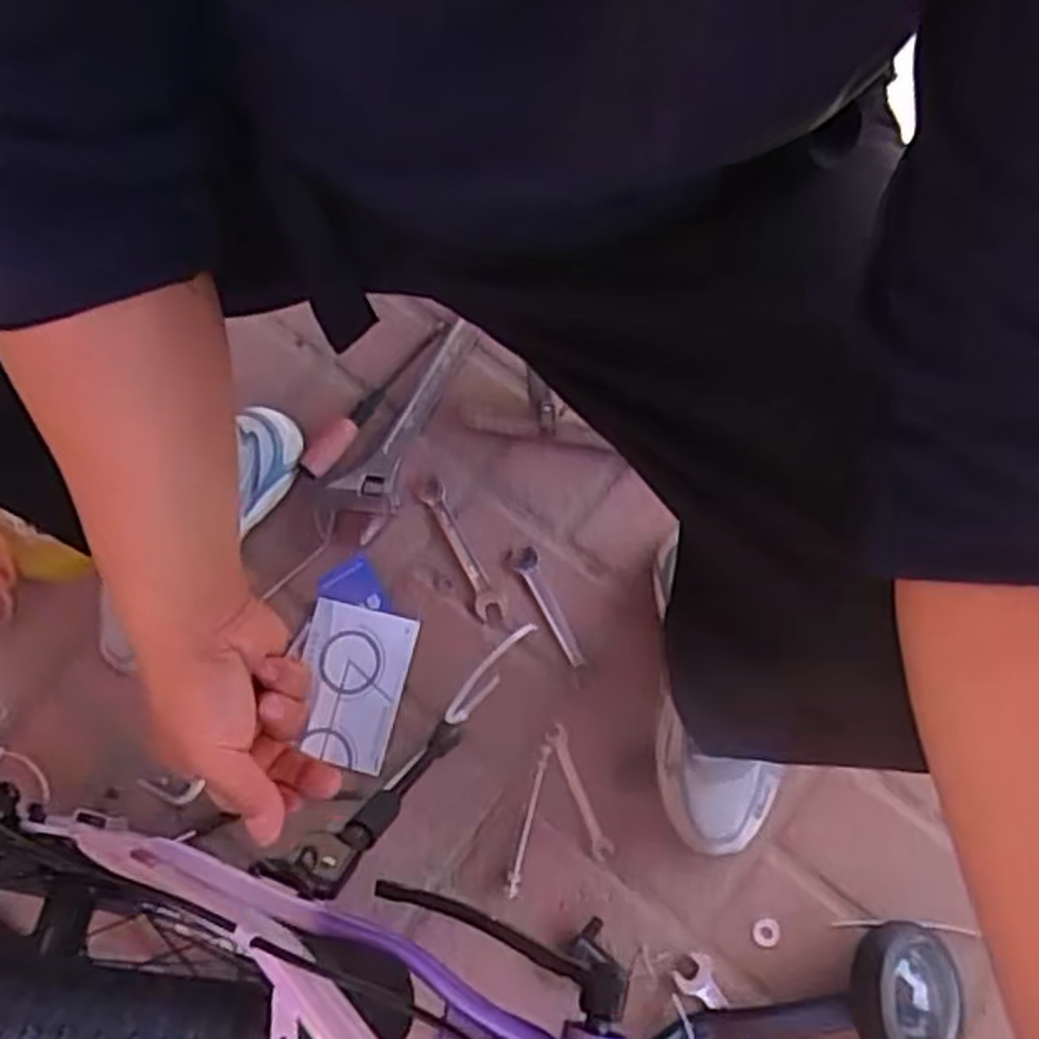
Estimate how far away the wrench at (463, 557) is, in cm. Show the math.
Edges: (425, 480), (497, 623)
Real size across the line of sight: about 15.2 cm
Size in pixels = sqrt((497 - 425)^2 + (623 - 480)^2) = 160 px
Focal length: about 940 px
Depth = focal length * real size / size in pixels = 940 * 15.2 / 160 = 89.3 cm
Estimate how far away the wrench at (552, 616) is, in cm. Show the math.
Edges: (519, 549), (574, 670)
Real size across the line of sight: about 12.3 cm
Size in pixels = sqrt((574 - 519)^2 + (670 - 549)^2) = 133 px
Depth = focal length * real size / size in pixels = 940 * 12.3 / 133 = 86.9 cm
